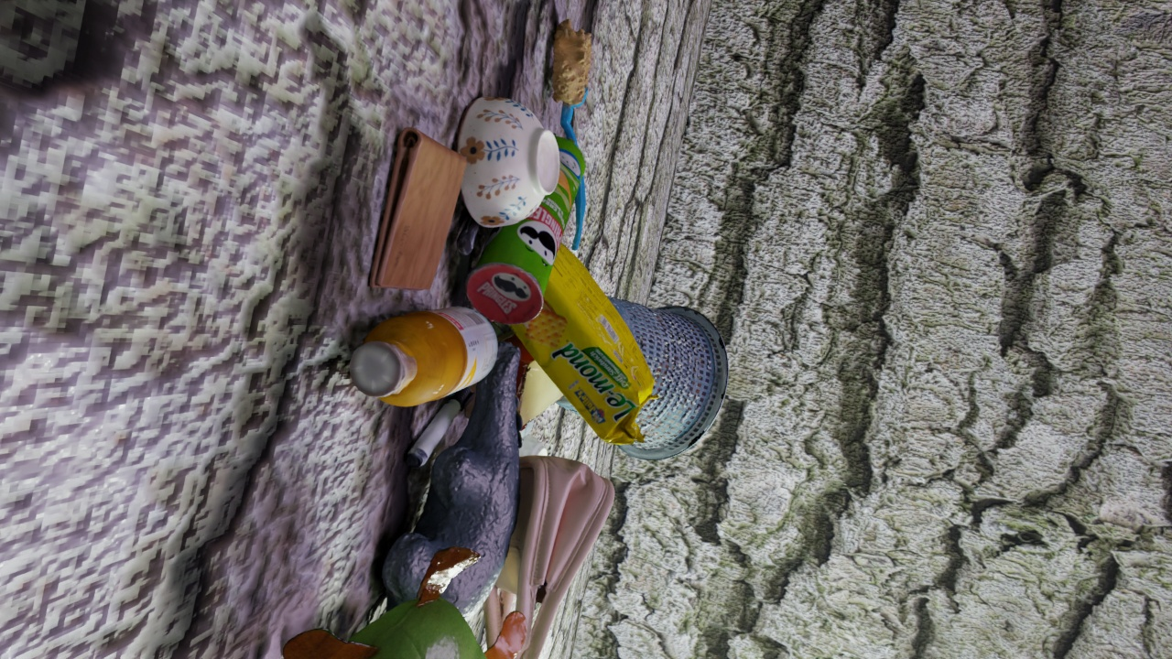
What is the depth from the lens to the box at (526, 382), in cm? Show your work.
Edge pixels: (468, 416), (536, 361)
Physical size parallel to the image plane ≈ 9.9 cm
Size in the image = √((536 − 468)² + (416 − 361)²) = 87 px
Focal length ≈ 840 px
Distance from the camera = focal length × physical size ÷ size in the image = 840 × 9.9 ÷ 87 = 95.6 cm
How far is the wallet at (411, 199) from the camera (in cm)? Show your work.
Edge pixels: (433, 139), (402, 289)
Physical size parallel to the image plane ≈ 11.5 cm
Size in the image = √((433 − 402)² + (289 − 139)²) = 153 px
Distance from the camera = focal length × physical size ÷ size in the image = 840 × 11.5 ÷ 153 = 63.1 cm
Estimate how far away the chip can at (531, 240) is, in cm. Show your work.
Edge pixels: (582, 154), (488, 320)
Physical size parallel to the image plane ≈ 18.9 cm
Size in the image = √((582 − 488)² + (320 − 154)²) = 191 px
Distance from the camera = focal length × physical size ÷ size in the image = 840 × 18.9 ÷ 191 = 83.1 cm
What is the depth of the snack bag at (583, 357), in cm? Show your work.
Edge pixels: (560, 247), (641, 441)
Physical size parallel to the image plane ≈ 23.2 cm
Size in the image = √((641 − 560)² + (441 − 247)²) = 210 px
Distance from the camera = focal length × physical size ÷ size in the image = 840 × 23.2 ÷ 210 = 92.8 cm
